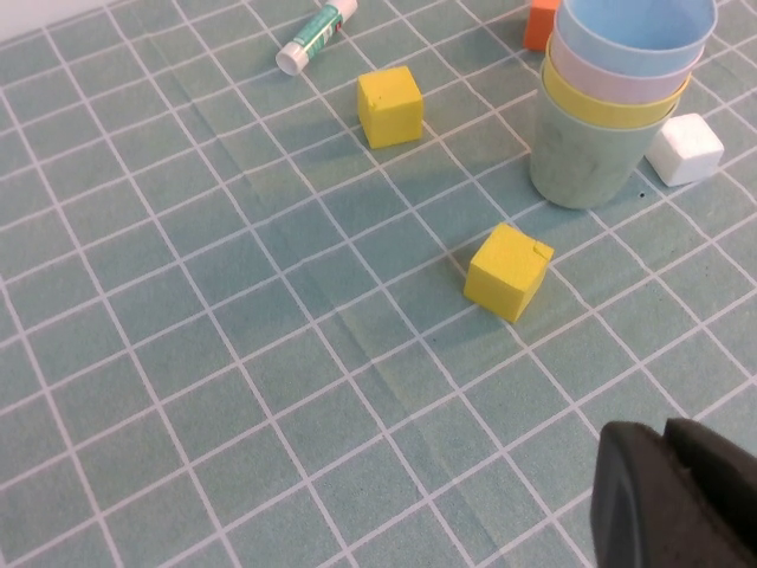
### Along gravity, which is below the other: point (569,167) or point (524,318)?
Point (524,318).

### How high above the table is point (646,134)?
78mm.

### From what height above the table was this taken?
365mm.

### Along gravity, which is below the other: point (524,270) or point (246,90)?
Point (246,90).

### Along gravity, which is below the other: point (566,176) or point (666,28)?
Point (566,176).

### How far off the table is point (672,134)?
26mm.

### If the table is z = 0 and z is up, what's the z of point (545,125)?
67mm.

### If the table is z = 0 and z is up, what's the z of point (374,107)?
36mm.

